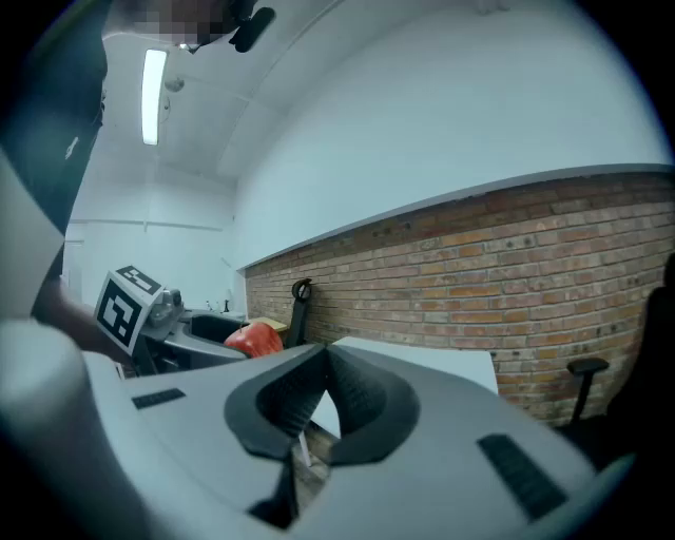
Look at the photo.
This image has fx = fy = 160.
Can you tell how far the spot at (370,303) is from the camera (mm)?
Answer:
892 mm.
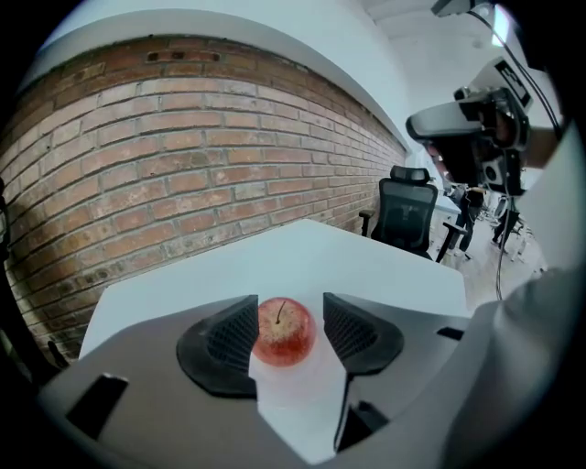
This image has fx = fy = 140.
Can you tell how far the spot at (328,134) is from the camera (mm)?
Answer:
582 mm.
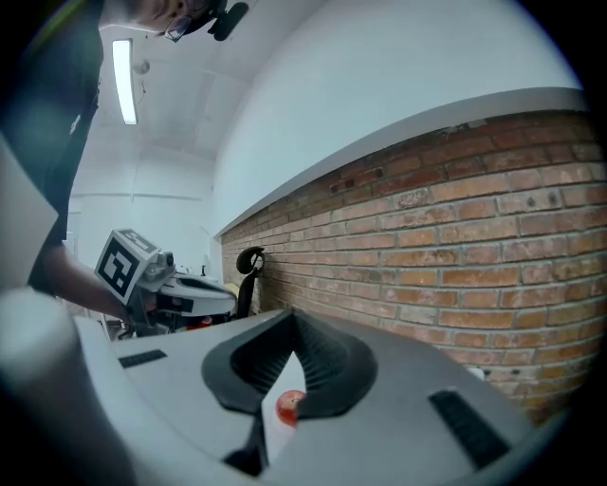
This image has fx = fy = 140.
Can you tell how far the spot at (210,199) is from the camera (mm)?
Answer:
2099 mm.
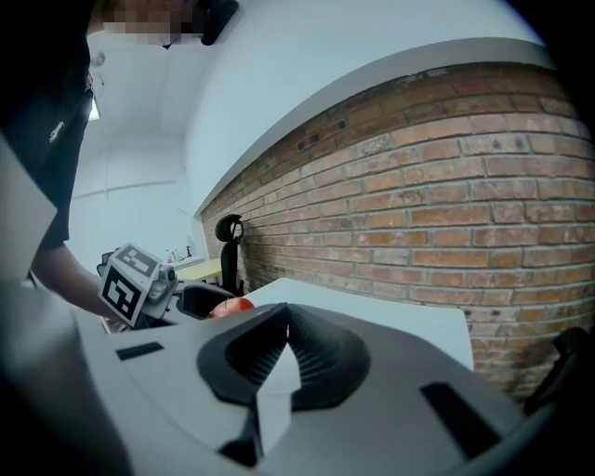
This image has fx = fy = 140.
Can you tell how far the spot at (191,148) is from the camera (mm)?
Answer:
1399 mm.
